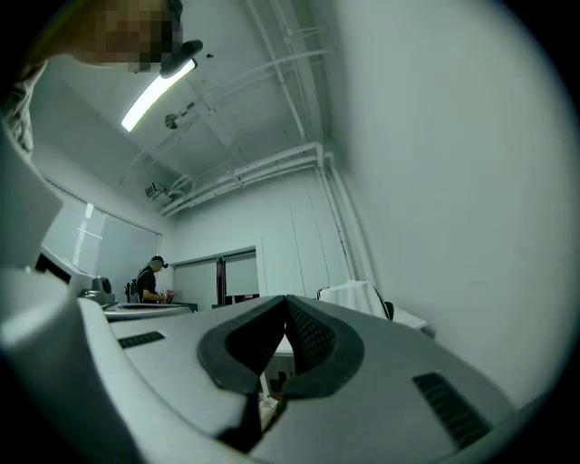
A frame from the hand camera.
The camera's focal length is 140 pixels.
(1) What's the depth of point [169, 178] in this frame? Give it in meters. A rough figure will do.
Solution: 2.3
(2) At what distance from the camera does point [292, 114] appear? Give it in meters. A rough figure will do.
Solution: 1.9
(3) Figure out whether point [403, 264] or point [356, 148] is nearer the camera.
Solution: point [403, 264]
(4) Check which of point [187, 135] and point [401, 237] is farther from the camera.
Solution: point [187, 135]
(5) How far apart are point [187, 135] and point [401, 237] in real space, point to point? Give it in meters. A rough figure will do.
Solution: 3.4
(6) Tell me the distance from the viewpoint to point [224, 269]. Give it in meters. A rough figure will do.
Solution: 2.0
